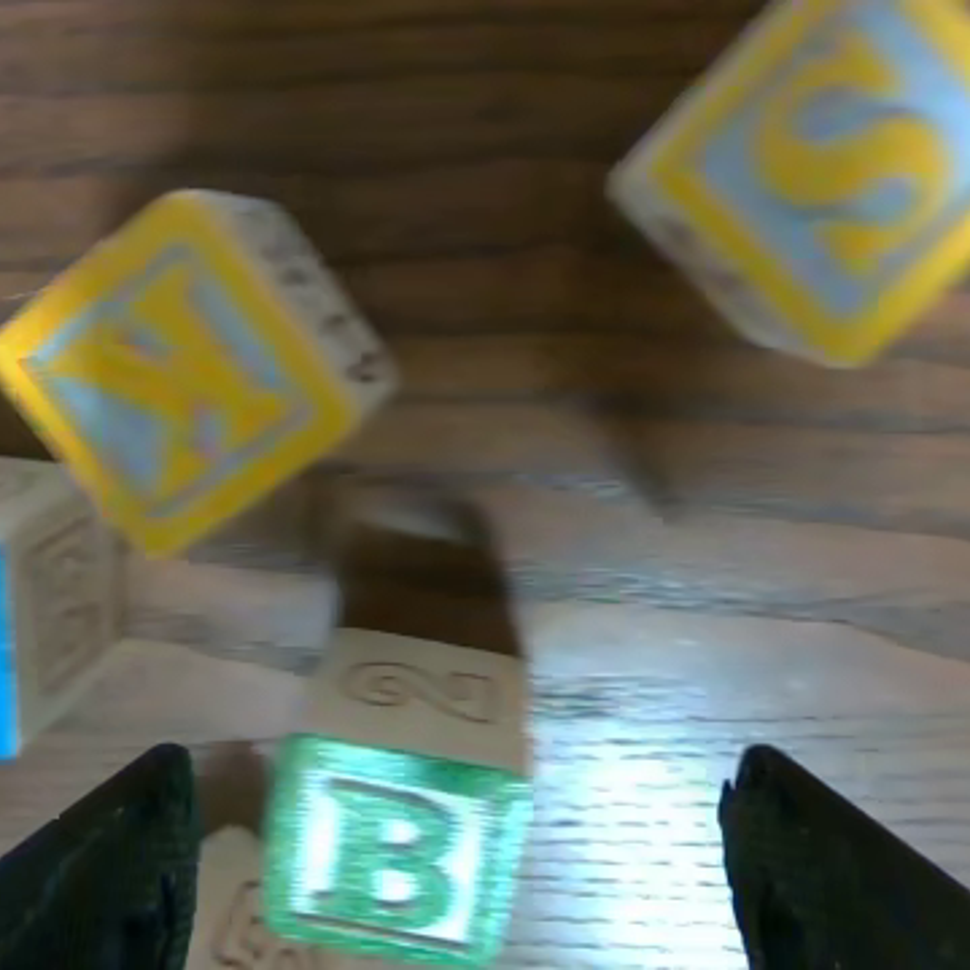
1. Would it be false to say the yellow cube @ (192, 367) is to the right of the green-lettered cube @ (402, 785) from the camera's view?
Yes
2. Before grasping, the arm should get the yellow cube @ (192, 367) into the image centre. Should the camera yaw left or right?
Left
